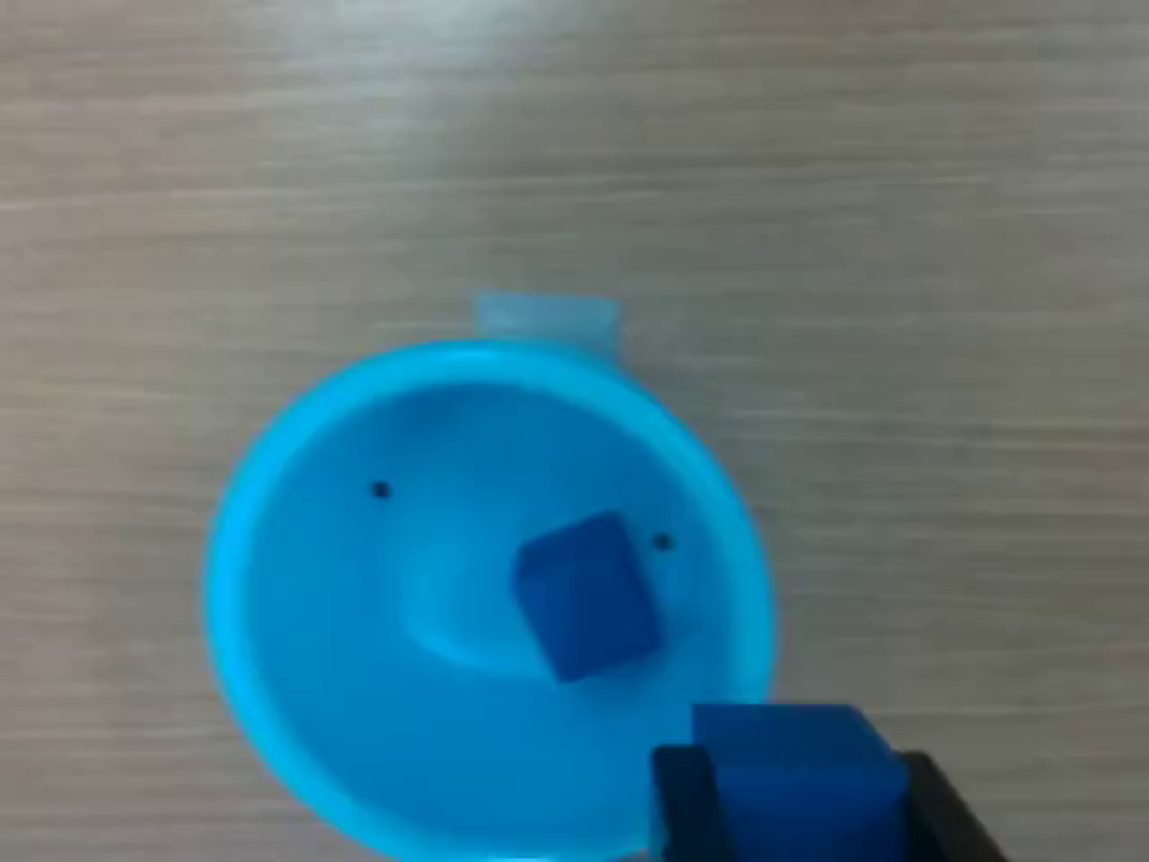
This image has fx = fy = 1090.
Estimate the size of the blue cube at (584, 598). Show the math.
Real size ~ 3.4 cm
Edge pixels: (558, 531), (611, 666)
Size in pixels = sqrt((611 - 558)**2 + (666 - 531)**2) = 145 px
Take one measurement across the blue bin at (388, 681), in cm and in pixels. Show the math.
Real size ~ 10.1 cm
Edge pixels: (206, 598), (770, 603)
Size in pixels = sqrt((770 - 206)**2 + (603 - 598)**2) = 564 px
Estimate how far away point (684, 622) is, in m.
0.243
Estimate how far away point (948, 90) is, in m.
0.238
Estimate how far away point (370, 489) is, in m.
0.257
